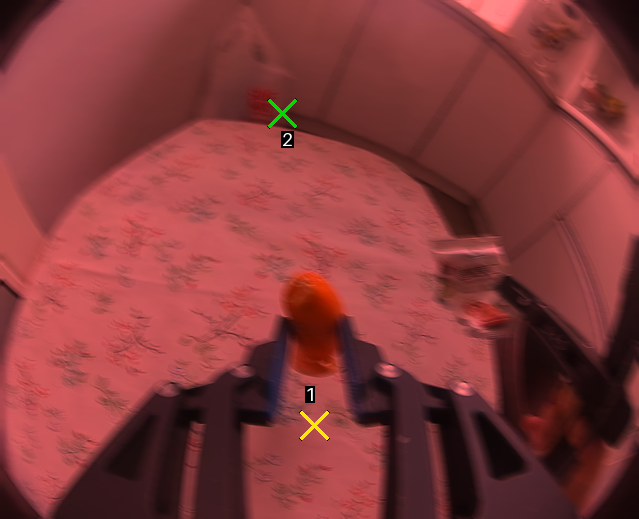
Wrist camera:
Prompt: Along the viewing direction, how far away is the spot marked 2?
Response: 73.7 centimeters.

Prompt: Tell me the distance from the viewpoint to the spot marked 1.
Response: 17.7 centimeters.

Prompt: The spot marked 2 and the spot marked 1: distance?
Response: 87.5 centimeters.

